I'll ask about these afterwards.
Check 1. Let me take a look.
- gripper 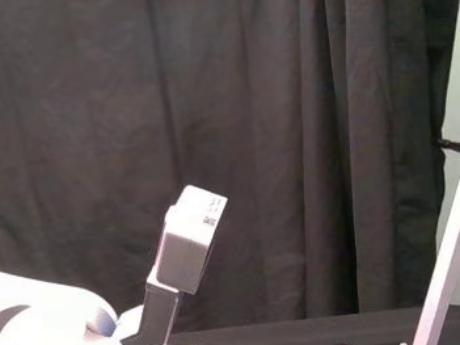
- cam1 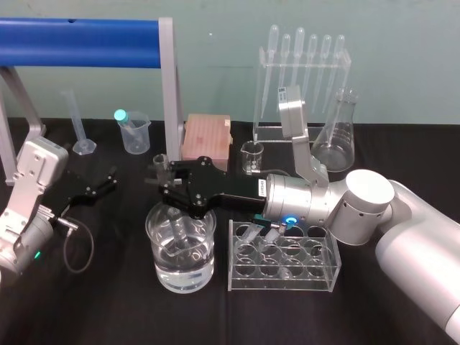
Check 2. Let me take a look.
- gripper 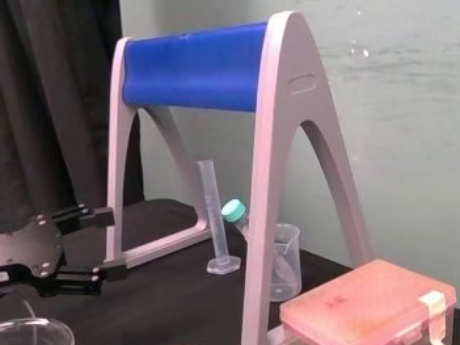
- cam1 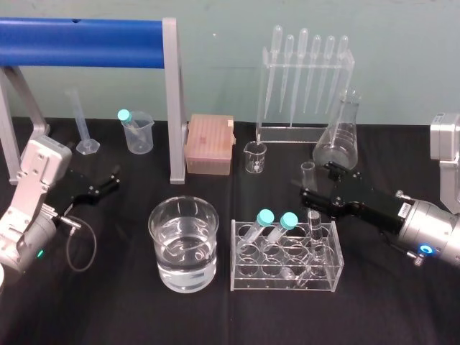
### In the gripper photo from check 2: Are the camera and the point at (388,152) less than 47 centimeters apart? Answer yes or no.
No.

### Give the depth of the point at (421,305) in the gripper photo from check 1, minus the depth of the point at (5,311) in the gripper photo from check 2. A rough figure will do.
25 centimeters.

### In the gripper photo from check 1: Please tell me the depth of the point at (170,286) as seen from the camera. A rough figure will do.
27 centimeters.

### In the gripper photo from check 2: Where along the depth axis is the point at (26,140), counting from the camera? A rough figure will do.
107 centimeters.

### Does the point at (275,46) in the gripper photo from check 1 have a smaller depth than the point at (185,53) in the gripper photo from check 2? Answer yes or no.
No.

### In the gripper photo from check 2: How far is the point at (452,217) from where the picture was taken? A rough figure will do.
77 centimeters.

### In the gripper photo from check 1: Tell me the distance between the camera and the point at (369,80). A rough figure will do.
82 centimeters.

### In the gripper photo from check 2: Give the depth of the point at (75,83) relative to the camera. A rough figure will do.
96 centimeters.

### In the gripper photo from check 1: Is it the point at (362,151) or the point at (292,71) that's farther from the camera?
The point at (292,71).

